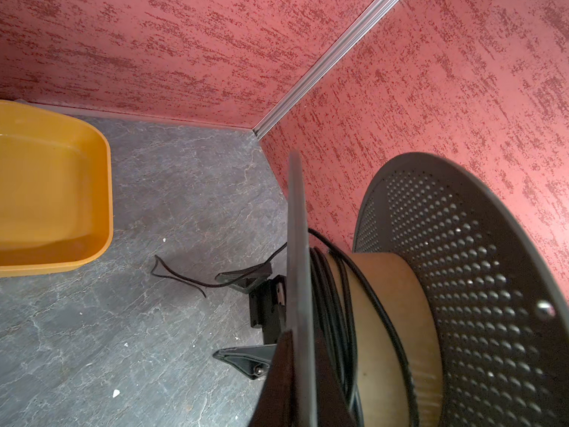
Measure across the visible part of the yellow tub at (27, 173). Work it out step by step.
Actual size ≈ 24.8 cm
Opposite edges: (28, 105), (28, 274)
Size in pixels = 274 - 105 = 169 px
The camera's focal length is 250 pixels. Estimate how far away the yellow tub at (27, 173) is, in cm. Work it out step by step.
Distance from the camera = focal length · actual size / size in pixels = 250 · 24.8 / 169 = 36.7 cm
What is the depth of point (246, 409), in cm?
49.2
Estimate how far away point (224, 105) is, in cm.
75.7
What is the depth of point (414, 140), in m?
0.71
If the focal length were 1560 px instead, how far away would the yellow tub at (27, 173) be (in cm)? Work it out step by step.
Distance from the camera = focal length · actual size / size in pixels = 1560 · 24.8 / 169 = 228.9 cm
